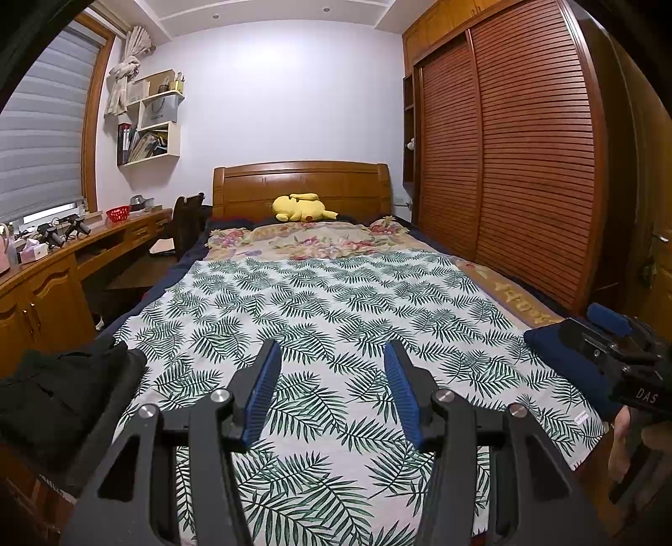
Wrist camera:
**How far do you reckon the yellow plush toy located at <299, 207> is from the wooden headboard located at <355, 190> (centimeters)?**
53.1

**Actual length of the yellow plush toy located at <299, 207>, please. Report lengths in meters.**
0.382

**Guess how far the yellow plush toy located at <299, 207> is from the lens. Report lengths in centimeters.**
179.2

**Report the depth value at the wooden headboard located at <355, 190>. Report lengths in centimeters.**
202.7

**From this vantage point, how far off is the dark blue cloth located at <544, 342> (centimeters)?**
44.9

